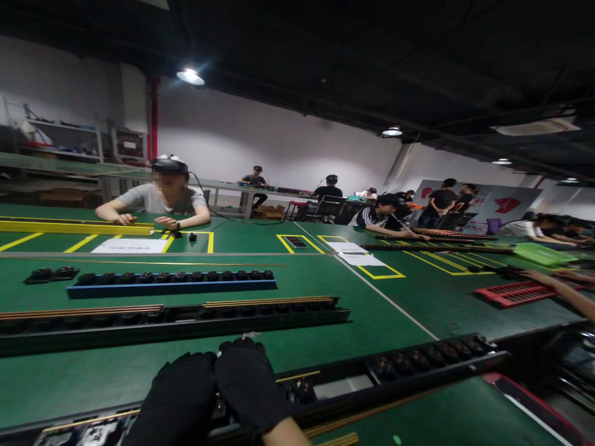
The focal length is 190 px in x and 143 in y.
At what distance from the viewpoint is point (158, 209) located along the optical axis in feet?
4.13

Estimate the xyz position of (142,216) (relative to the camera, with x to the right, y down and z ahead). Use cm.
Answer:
(-107.1, -6.0, 125.7)

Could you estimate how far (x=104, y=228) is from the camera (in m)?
0.77

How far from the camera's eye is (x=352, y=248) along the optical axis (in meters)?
1.18

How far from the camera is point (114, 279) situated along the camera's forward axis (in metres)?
0.48

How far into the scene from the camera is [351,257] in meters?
1.02

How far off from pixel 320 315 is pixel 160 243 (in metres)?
0.76

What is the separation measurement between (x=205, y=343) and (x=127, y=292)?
273mm

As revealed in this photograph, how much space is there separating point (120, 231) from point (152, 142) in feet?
20.70

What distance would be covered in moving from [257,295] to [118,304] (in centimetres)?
35.5

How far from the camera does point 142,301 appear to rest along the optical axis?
1.575ft

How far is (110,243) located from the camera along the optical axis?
73.5 centimetres

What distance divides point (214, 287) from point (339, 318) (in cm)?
37.5

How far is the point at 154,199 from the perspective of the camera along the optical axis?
121.2cm

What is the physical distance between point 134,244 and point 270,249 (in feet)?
1.92

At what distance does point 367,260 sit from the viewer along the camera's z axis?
3.394 feet

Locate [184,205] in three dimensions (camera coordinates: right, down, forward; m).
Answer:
(-0.791, -0.163, 1.297)

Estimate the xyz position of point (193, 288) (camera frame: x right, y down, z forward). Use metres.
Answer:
(-0.301, 0.253, 0.543)
